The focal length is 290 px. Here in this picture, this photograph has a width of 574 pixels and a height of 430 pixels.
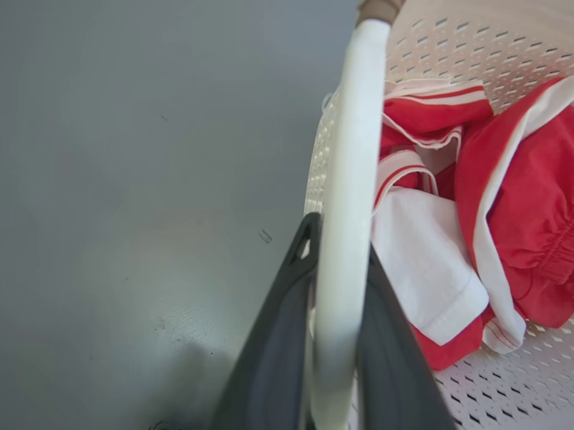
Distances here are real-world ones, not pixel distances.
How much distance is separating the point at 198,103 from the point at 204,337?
18.0cm

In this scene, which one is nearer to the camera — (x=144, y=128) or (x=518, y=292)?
(x=518, y=292)

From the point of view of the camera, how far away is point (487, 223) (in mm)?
150

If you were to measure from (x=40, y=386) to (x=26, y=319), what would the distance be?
50 mm

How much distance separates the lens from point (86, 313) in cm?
22.0

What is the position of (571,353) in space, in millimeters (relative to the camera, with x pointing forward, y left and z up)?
(184, -205, -101)

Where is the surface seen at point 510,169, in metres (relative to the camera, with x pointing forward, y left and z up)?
(0.141, -0.119, 0.024)

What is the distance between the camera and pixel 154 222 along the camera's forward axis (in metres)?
0.222

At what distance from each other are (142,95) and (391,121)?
17.7cm

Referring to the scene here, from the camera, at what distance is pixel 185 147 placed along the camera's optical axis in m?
0.222

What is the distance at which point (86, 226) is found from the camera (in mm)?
217

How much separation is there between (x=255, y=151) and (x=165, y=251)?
99mm

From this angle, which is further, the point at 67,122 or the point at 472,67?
the point at 67,122

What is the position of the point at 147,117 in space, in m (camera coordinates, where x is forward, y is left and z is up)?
(0.218, 0.099, 0.070)

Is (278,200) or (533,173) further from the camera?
(278,200)

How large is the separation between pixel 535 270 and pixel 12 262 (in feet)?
1.109

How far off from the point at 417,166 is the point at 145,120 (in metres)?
0.190

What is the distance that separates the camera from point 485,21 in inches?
4.91

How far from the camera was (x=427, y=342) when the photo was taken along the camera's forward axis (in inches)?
6.51

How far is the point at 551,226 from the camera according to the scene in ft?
0.455

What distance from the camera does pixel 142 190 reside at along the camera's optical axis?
0.220m
